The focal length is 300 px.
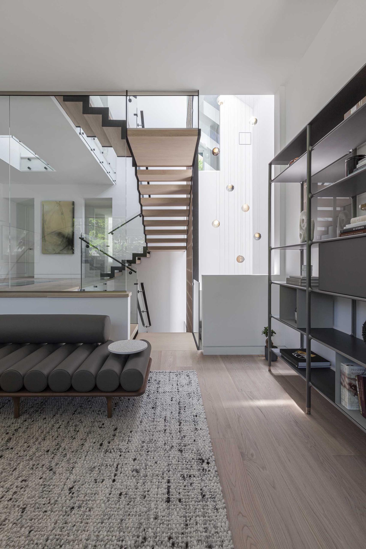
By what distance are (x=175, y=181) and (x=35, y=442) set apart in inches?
168

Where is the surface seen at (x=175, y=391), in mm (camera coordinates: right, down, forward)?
(-64, 1030, 2641)

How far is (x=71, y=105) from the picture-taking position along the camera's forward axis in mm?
3787

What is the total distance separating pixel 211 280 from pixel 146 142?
195 centimetres

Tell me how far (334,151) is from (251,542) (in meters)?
2.51

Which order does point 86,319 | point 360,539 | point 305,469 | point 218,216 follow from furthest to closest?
point 218,216
point 86,319
point 305,469
point 360,539

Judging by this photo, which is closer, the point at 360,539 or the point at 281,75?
the point at 360,539

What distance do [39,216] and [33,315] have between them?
4.61ft

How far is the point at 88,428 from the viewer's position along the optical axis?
6.74 ft

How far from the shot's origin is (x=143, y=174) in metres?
4.65

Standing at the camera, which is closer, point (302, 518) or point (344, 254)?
point (302, 518)

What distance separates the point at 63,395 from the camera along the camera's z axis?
2084mm

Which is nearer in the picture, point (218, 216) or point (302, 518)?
point (302, 518)

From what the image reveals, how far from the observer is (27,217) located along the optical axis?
372cm

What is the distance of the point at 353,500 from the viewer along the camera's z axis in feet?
4.74

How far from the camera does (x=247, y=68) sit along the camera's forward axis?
3395 mm

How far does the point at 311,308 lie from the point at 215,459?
1344mm

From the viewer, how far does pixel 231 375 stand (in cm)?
306

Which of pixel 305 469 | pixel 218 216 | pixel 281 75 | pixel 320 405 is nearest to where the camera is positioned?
pixel 305 469

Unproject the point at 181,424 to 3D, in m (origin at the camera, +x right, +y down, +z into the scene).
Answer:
(-0.01, 1.05, 2.12)

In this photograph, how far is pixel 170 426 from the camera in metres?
2.09

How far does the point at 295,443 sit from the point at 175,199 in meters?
4.23

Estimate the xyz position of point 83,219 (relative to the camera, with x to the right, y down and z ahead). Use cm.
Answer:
(-125, -69, 377)
